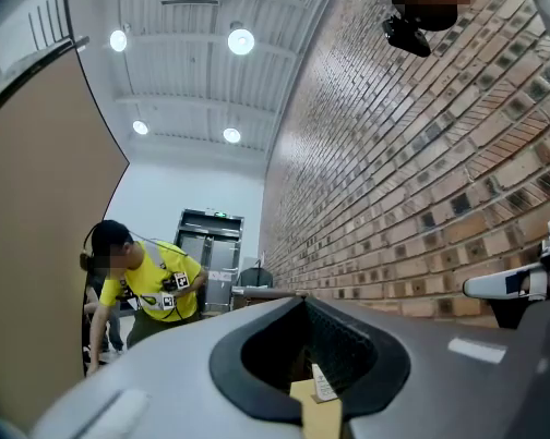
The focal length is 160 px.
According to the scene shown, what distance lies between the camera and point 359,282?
1.952 feet

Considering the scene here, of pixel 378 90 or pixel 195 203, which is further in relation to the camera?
pixel 195 203

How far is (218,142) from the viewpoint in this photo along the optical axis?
5.66 metres

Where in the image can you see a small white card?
[323, 382]

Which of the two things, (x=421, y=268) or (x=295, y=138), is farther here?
(x=295, y=138)

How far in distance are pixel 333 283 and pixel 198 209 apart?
15.635ft

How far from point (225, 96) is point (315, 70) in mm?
3488

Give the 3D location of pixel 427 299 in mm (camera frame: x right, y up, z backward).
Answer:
(401, -220, -304)

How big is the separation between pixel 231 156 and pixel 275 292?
5.74 meters

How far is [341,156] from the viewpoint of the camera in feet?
2.90

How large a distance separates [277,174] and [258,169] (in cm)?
285.8

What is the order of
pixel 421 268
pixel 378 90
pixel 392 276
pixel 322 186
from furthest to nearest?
pixel 322 186 > pixel 378 90 > pixel 392 276 > pixel 421 268

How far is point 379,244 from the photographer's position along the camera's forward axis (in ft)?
1.73

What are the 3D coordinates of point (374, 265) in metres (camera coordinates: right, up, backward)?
(0.368, -0.174, -0.531)

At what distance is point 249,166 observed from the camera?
5.72 meters

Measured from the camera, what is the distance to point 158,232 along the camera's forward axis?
4223 mm

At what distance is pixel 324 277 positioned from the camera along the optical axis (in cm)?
89.2

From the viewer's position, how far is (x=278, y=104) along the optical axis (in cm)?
391.5
